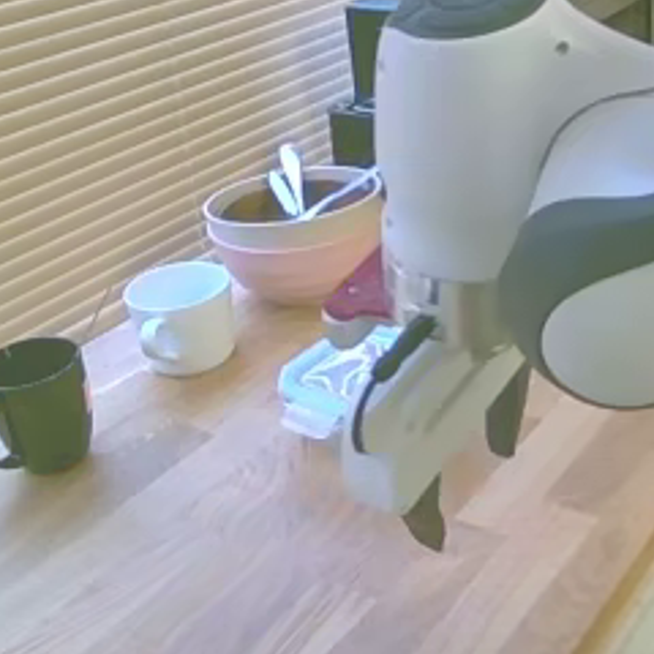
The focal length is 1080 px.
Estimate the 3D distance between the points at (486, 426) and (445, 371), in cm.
17.7
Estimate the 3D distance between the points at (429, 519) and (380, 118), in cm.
26.7
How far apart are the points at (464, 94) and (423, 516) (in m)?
0.29
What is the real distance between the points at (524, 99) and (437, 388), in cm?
16.5
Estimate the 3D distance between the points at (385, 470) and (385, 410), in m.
0.04
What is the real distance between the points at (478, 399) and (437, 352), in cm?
6.8
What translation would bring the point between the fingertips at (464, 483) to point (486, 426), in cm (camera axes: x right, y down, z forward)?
1.4, -3.4, 2.1
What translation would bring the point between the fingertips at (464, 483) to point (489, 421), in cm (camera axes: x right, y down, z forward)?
1.6, -3.9, 1.6
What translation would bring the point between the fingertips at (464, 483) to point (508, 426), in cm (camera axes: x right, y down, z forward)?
2.9, -3.6, 0.8
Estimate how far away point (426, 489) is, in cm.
61.1
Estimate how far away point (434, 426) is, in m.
0.57
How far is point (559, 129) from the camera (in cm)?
48.4
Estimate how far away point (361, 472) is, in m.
0.56
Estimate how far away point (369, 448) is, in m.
0.54
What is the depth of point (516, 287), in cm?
42.8
